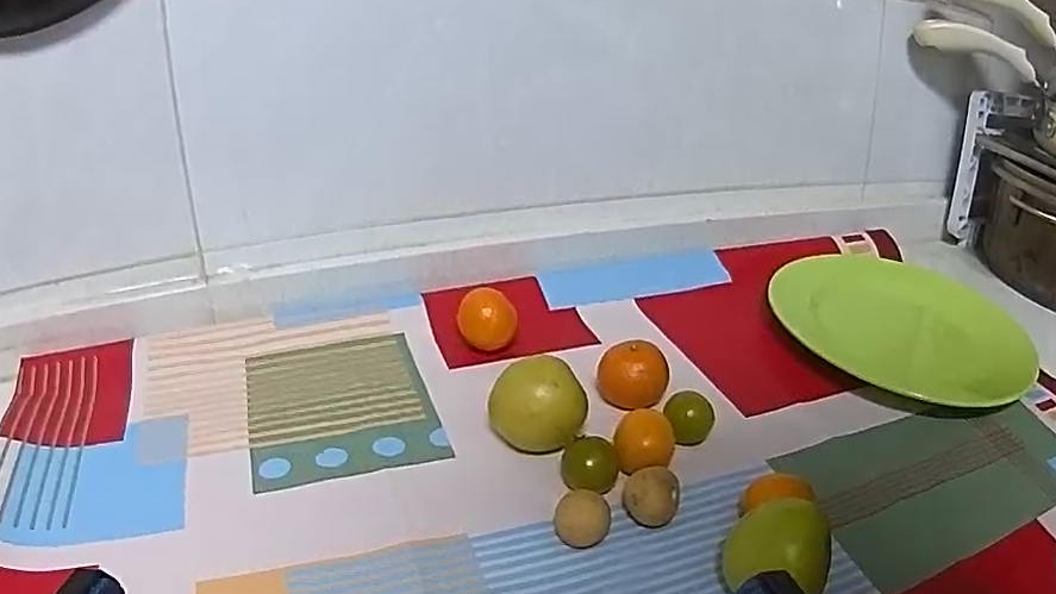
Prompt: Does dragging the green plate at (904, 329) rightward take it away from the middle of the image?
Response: yes

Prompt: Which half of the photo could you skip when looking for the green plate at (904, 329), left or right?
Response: left

